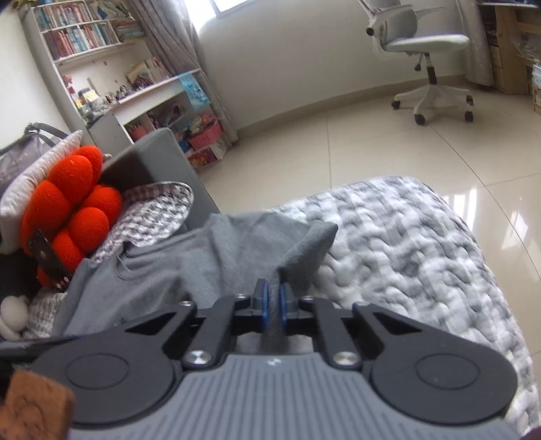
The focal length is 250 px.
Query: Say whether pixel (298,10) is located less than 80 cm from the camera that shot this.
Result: no
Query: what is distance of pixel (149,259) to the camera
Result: 32.3 cm
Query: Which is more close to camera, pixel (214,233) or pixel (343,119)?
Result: pixel (214,233)
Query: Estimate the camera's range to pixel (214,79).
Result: 175.7 cm
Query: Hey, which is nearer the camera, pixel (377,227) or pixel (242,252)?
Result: pixel (377,227)
